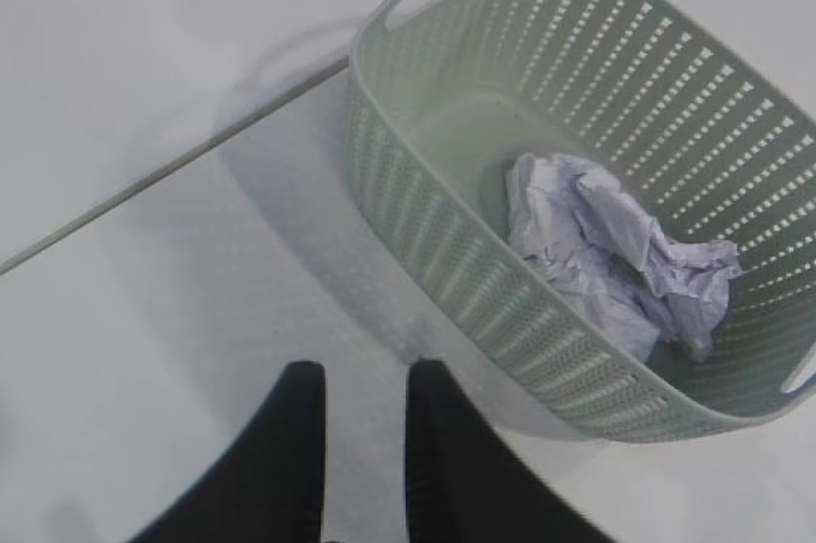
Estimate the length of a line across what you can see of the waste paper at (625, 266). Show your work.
Real size: about 10.7 cm
Opposite edges: (507, 197), (719, 321)
Size in the image = sqrt((719 - 507)^2 + (321 - 197)^2) = 246 px
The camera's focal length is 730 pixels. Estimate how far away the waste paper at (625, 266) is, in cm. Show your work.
Distance = focal length * real size / size in the image = 730 * 10.7 / 246 = 31.8 cm
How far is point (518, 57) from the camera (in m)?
0.392
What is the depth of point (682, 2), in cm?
48.2
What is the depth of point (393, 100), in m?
0.357
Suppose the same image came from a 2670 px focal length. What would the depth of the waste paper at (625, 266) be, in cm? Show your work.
Distance = focal length * real size / size in the image = 2670 * 10.7 / 246 = 116.1 cm
